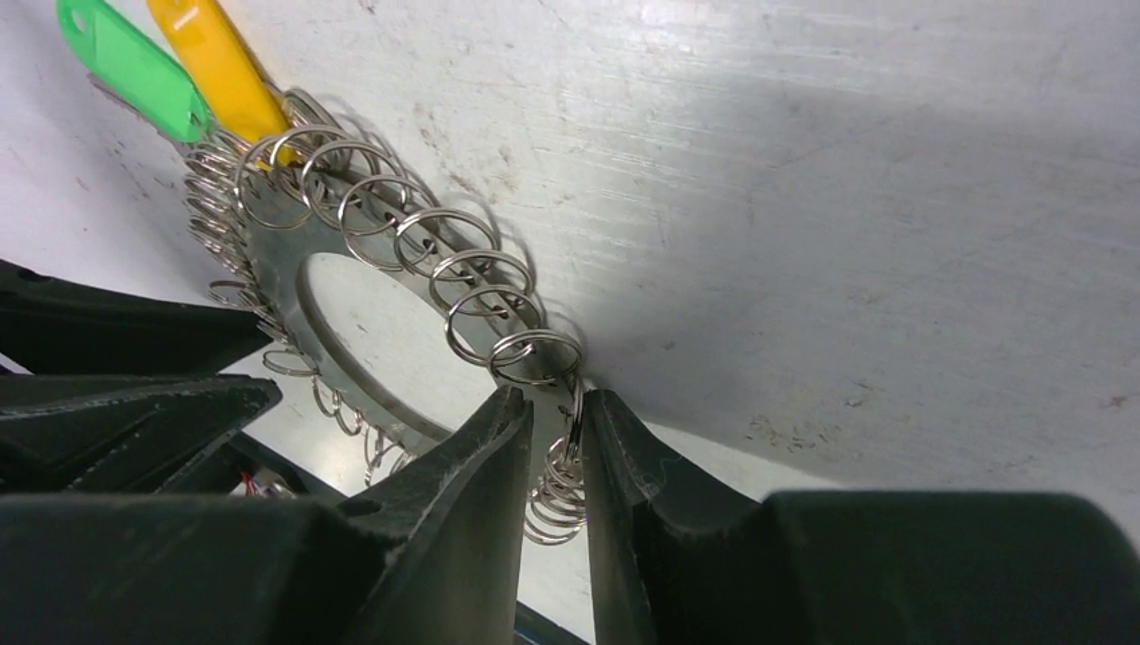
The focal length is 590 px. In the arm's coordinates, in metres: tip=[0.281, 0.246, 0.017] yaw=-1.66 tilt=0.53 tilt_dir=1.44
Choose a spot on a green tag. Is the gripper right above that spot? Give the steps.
Green tag: at (120, 54)
Where the gripper would land: (558, 386)
Error right in the image ≈ -0.137 m
Error up in the image ≈ 0.054 m
Image right, in the arm's axes = (cos(yaw), sin(yaw)) = (cos(-1.66), sin(-1.66)) = (-0.089, -0.996)
Image up, in the arm's axes = (-sin(yaw), cos(yaw)) = (0.996, -0.089)
Move = error right · image right + error up · image up = -0.137 · (-0.089, -0.996) + 0.054 · (0.996, -0.089) = (0.066, 0.132) m
Target = tip + move = (0.281, 0.246) + (0.066, 0.132) = (0.347, 0.378) m
Length of the move = √(0.066² + 0.132²) = 0.148 m
Lined up (within 0.02 m)? 0.148 ≥ 0.02, so no
